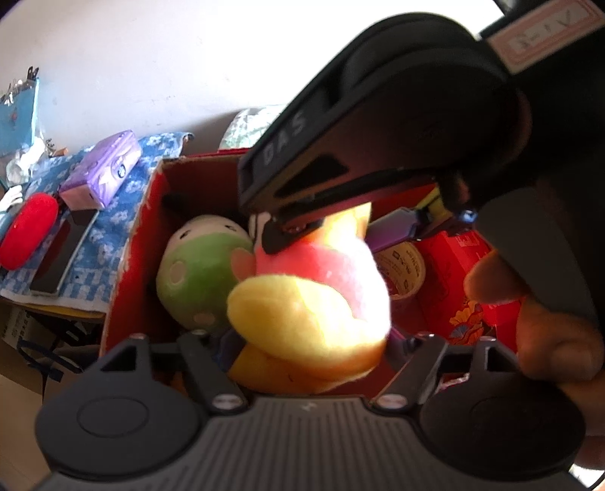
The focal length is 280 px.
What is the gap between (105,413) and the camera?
4.5 cm

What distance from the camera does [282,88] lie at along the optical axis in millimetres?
525

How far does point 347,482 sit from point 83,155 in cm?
62.5

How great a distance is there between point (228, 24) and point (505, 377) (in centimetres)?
62.8

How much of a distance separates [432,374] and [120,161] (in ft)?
1.625

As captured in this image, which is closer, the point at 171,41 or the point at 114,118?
the point at 171,41

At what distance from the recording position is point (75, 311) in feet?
0.788

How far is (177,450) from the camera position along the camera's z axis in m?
0.041

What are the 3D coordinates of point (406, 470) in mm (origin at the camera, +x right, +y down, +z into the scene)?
(17, 40, 38)

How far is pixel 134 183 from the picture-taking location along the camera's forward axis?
0.388 metres

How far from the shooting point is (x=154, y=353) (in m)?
0.084

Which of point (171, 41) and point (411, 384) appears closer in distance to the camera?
point (411, 384)

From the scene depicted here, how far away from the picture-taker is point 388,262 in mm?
266

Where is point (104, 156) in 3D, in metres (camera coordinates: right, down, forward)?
(-0.323, -0.150, 0.333)

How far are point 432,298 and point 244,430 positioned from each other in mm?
232

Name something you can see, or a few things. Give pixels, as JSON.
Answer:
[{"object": "open red cardboard box", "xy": [129, 264]}]

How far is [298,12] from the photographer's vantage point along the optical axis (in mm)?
401

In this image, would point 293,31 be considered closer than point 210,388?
No
